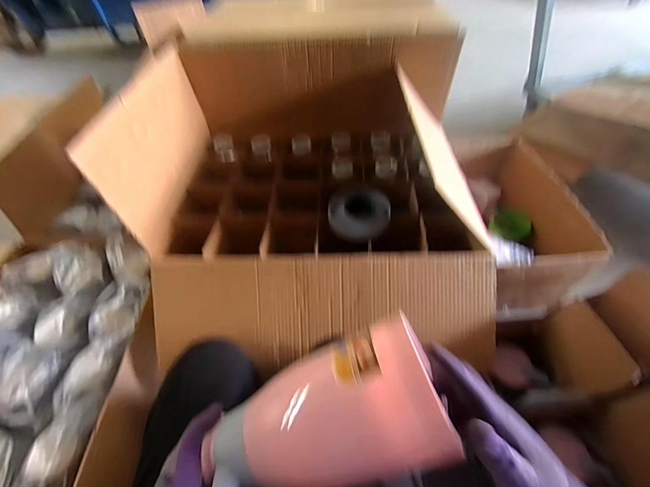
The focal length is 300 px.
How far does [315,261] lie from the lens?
0.616 meters

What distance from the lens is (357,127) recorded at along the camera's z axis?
0.892 meters

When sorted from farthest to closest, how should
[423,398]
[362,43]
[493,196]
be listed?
1. [493,196]
2. [362,43]
3. [423,398]

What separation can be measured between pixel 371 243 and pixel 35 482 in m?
0.769

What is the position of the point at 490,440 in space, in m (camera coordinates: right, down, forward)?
(0.132, 0.158, 0.240)

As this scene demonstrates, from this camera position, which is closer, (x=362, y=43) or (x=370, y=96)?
(x=362, y=43)

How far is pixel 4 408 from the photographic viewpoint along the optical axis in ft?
2.086

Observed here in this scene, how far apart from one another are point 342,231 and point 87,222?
33.79 inches

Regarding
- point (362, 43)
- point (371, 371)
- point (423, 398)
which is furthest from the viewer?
point (362, 43)

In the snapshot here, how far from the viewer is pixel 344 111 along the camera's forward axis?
2.851 ft

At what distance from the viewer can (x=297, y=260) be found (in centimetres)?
61.5

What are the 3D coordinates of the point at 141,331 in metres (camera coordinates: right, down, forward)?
(-0.436, 0.209, 0.714)

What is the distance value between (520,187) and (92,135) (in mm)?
1451

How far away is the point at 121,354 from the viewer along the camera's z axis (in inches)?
27.51

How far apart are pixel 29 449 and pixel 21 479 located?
0.048 meters

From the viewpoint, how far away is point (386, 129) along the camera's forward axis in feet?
2.940

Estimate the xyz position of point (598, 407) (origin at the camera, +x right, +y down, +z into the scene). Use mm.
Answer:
(518, 310, 569)

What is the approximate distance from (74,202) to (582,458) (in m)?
1.485

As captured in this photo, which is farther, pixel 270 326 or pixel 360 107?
pixel 360 107

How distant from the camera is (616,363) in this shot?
525mm

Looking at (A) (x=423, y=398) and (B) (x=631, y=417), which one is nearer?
(A) (x=423, y=398)

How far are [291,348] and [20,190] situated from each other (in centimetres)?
92.2

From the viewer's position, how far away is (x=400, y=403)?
27.1cm
